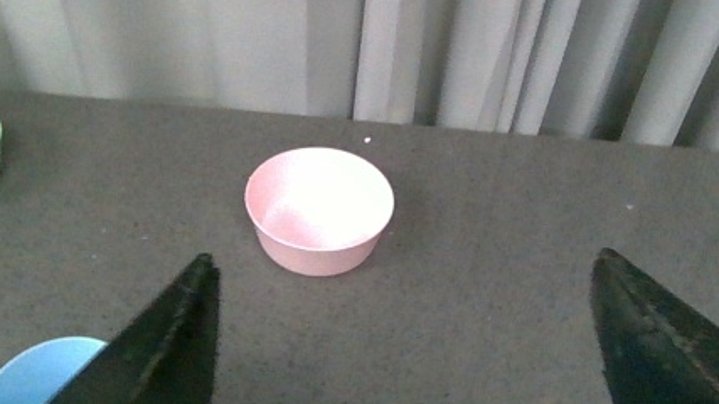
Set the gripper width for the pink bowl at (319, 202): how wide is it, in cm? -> 11.6cm
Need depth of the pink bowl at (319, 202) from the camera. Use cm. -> 59.8cm
